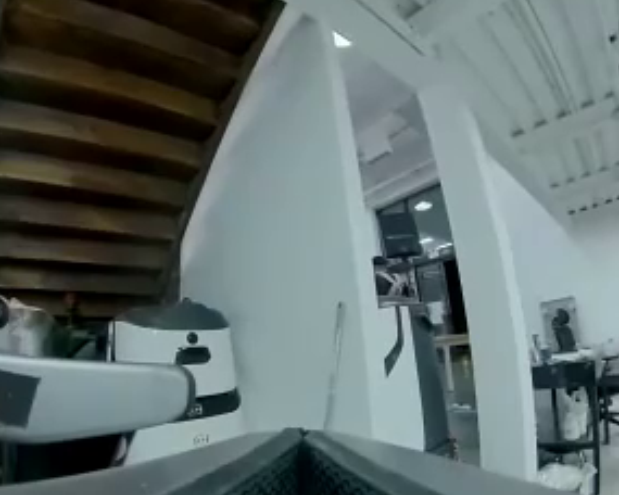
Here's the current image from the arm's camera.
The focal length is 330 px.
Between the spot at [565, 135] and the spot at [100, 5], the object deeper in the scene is the spot at [565, 135].
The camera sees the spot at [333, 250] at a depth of 118 cm.
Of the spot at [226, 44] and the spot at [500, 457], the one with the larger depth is the spot at [226, 44].
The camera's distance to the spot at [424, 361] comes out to 156 cm.
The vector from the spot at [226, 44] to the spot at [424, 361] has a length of 193 cm.
